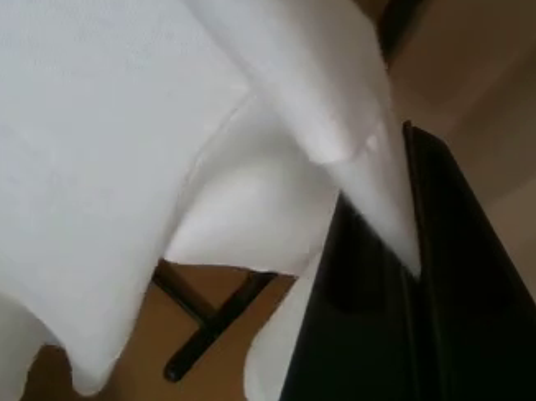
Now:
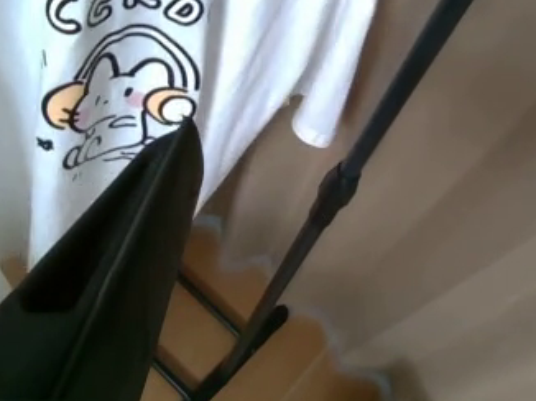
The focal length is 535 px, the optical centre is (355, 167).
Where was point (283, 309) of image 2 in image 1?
hidden
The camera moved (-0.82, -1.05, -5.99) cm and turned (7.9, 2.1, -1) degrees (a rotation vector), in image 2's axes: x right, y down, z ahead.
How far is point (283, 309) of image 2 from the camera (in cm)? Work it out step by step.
Same point in image 1: hidden, so can't triangulate
Depth ≈ 121.6 cm
